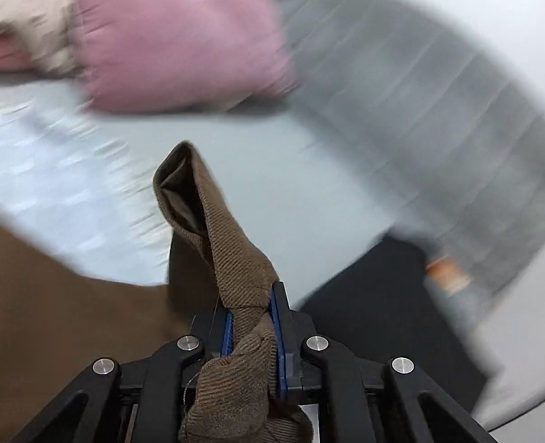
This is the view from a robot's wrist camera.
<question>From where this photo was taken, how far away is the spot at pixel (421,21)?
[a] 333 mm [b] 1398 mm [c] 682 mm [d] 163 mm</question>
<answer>c</answer>
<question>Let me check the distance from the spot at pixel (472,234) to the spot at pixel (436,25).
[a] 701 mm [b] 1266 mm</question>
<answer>a</answer>
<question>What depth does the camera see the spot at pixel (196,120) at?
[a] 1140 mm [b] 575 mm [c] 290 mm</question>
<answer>b</answer>
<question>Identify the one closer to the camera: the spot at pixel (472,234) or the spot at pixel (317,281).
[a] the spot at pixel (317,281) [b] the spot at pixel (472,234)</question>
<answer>a</answer>
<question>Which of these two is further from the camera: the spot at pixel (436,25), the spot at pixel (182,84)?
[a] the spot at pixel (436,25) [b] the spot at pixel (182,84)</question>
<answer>a</answer>
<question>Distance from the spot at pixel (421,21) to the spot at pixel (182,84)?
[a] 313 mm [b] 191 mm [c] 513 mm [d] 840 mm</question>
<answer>d</answer>
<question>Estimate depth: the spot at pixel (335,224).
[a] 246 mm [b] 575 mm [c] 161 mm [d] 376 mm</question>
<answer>b</answer>
